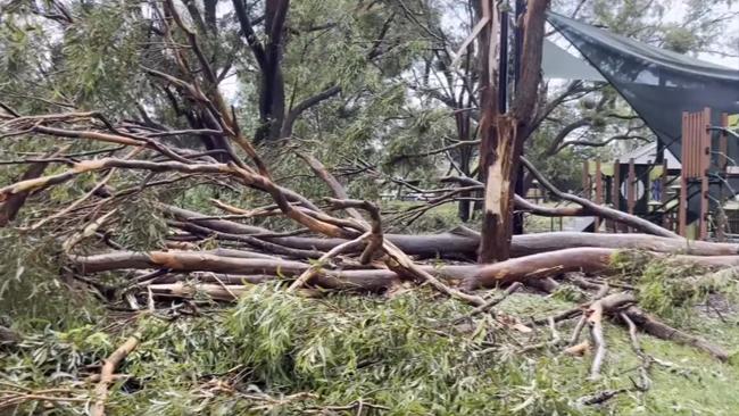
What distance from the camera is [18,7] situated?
380 cm

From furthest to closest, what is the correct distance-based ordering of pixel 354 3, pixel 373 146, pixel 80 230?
1. pixel 354 3
2. pixel 373 146
3. pixel 80 230

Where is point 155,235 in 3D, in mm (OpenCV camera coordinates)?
(-913, 119, 2785)

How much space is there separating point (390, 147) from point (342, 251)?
7.80ft

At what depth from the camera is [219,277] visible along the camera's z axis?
339 centimetres

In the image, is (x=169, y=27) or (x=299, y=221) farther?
(x=169, y=27)

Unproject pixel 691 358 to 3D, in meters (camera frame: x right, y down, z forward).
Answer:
(1.38, 0.65, 2.80)

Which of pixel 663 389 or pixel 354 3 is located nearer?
pixel 663 389

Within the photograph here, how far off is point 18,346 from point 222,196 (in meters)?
2.60

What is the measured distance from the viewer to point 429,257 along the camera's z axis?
4340 mm

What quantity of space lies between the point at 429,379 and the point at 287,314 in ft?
1.68

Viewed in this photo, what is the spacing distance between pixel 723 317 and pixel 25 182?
3.52 metres

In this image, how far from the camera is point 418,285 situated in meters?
3.05

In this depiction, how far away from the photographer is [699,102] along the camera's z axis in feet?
21.7

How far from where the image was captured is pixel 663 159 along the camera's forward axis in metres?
7.66

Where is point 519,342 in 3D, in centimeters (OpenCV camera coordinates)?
(55, 50, 242)

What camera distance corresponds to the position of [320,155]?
17.1 feet

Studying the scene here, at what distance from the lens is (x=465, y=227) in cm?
443

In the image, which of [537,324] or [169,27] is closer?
[537,324]

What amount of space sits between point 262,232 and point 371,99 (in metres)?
2.50

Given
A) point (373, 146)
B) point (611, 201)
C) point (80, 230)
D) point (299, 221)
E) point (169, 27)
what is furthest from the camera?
point (611, 201)

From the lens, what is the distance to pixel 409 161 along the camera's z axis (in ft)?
18.1

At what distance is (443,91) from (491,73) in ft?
21.9
